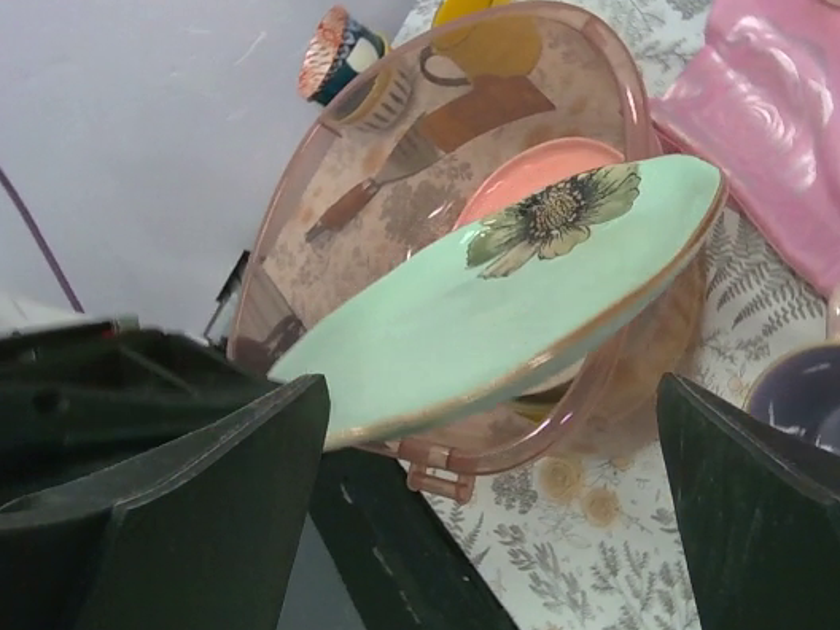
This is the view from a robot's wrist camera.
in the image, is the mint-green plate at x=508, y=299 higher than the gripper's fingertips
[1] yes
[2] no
[1]
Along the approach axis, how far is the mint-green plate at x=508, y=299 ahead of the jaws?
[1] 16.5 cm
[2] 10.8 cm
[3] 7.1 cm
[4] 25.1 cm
[3]
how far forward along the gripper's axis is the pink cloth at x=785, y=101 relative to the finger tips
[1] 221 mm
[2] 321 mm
[2]
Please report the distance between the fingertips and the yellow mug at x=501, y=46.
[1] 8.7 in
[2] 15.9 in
[2]
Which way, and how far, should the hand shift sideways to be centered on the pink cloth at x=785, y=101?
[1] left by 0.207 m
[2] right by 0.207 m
[2]
